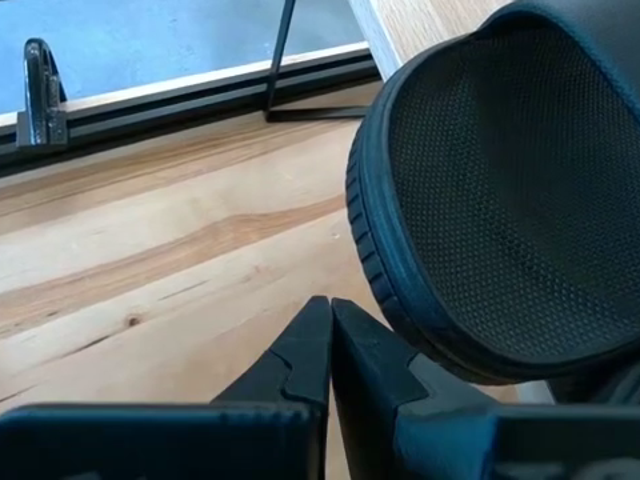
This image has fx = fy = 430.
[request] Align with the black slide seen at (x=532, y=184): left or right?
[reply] right
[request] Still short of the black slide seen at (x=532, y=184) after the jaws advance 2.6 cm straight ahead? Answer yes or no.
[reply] No
